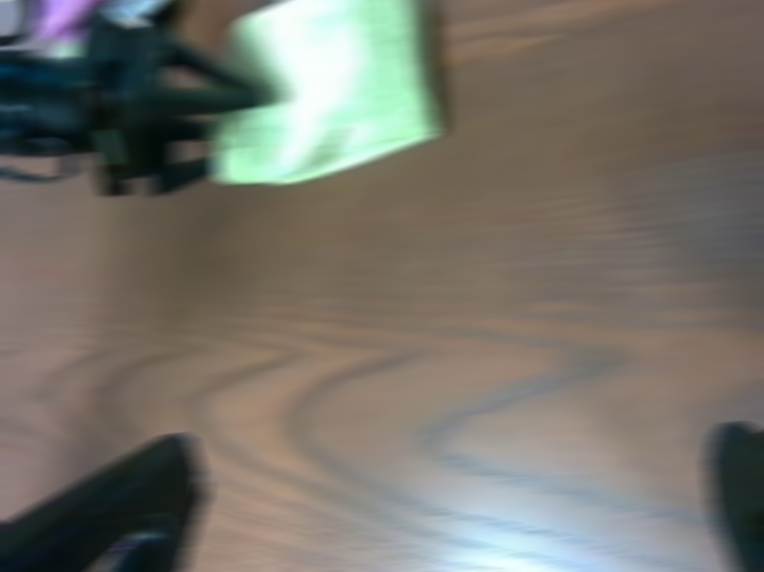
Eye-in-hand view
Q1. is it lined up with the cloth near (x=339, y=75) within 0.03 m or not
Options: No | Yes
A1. No

